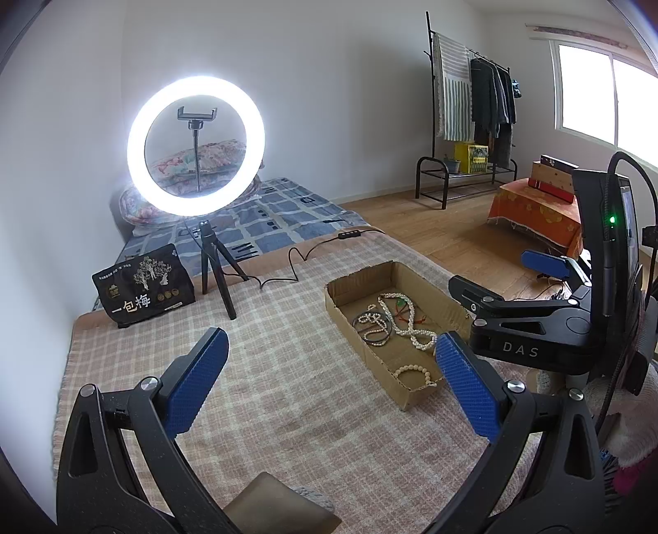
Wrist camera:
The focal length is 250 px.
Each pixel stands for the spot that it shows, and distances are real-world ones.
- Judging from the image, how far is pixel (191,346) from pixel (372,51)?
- approx. 7.3 feet
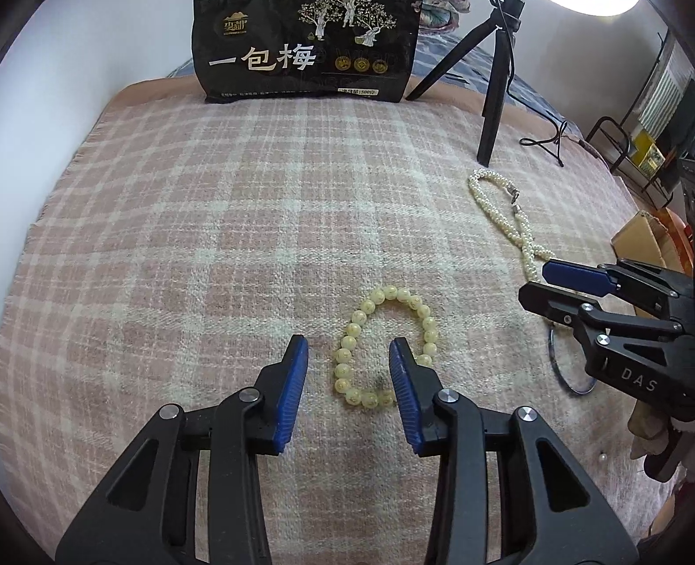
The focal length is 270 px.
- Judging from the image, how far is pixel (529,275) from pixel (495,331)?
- approx. 0.2 feet
